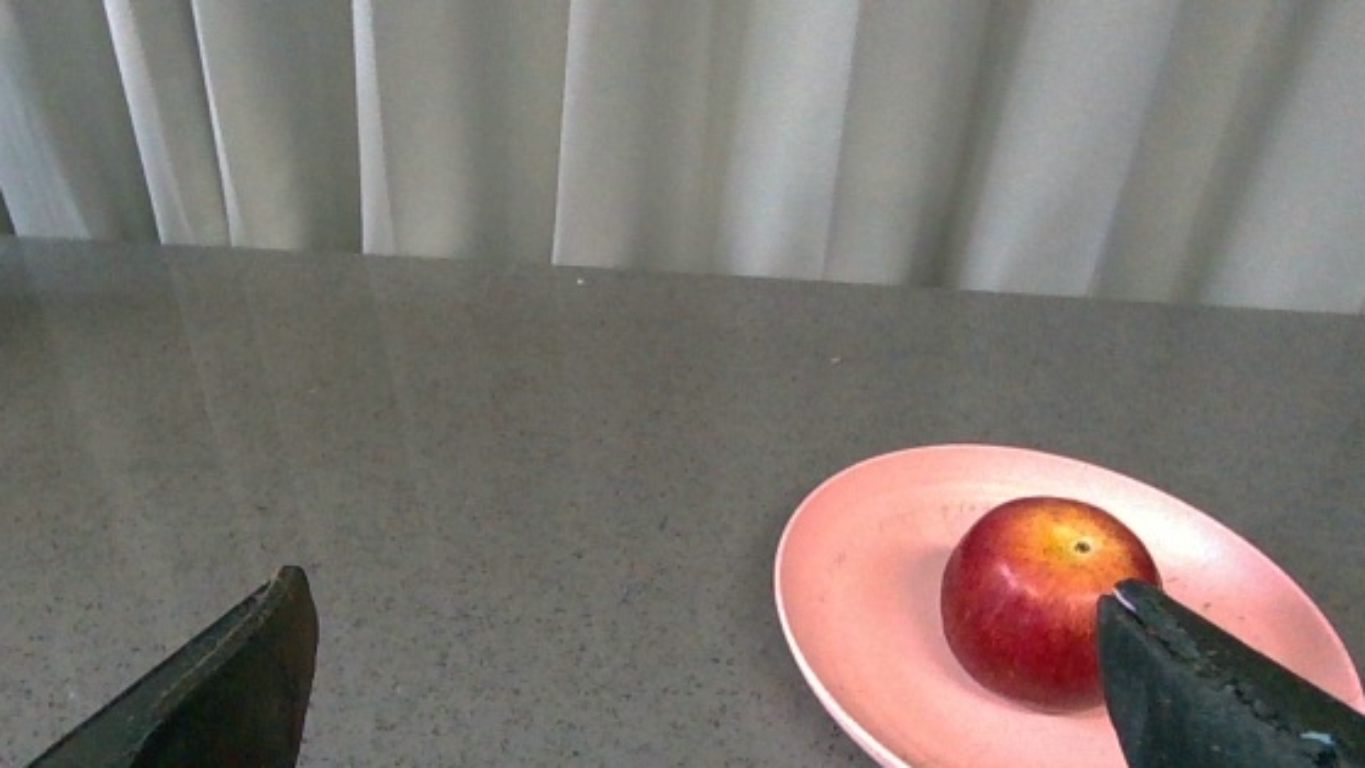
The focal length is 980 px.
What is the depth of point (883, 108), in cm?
66.0
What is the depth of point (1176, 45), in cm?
61.8
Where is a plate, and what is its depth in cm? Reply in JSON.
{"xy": [903, 637], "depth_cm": 41.5}
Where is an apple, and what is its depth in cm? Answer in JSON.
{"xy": [1037, 591], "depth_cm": 35.2}
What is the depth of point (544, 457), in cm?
53.9
